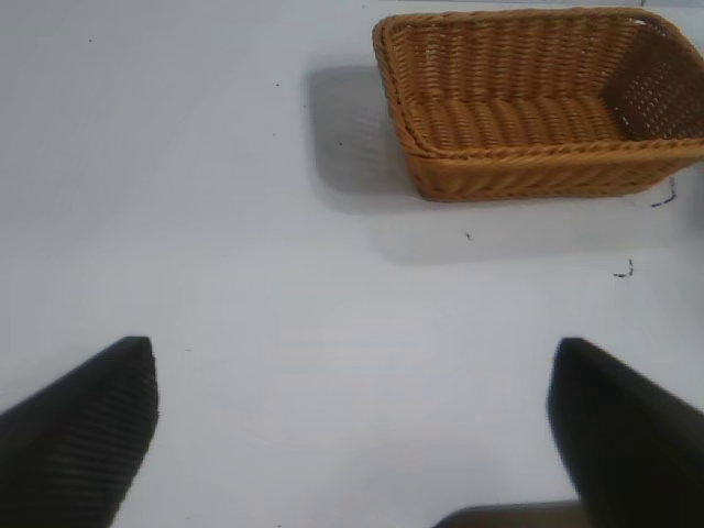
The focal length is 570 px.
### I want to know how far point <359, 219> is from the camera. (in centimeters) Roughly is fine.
42 cm

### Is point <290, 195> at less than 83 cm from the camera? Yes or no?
yes

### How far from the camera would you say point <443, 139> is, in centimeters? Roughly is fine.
47 cm

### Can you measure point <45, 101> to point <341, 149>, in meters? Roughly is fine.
0.24 m

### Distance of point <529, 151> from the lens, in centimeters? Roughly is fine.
36 cm

